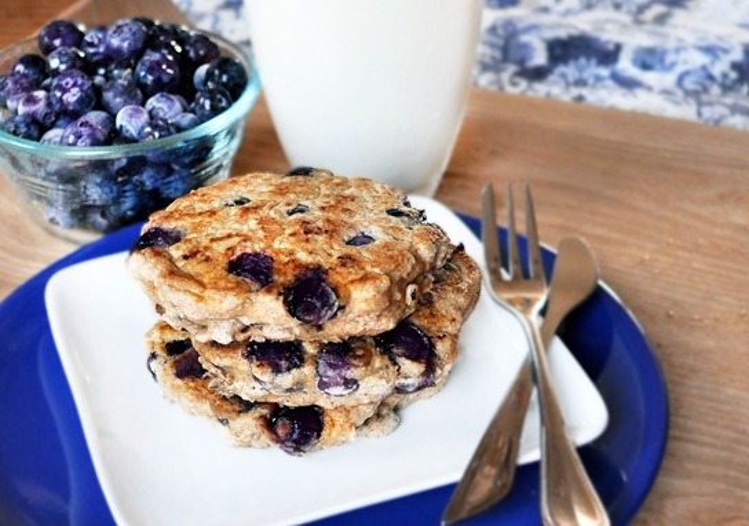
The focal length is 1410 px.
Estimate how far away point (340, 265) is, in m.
0.362
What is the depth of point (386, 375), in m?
0.362
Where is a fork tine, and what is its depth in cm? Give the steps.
Pixel: (533, 240)
Opposite edges: (526, 183), (537, 277)
Size in the image = sqrt((537 - 526)**2 + (277 - 183)**2) = 95 px
Real size ~ 2.9 cm
Depth = focal length * real size / size in the image = 1410 * 2.9 / 95 = 43.0 cm
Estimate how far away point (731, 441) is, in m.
0.394
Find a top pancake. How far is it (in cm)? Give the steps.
Pixel: (288, 259)
Opposite edges: (128, 265), (450, 251)
Size in the image = sqrt((450 - 128)**2 + (265 - 251)**2) = 322 px
Real size ~ 8.4 cm
Depth = focal length * real size / size in the image = 1410 * 8.4 / 322 = 36.8 cm
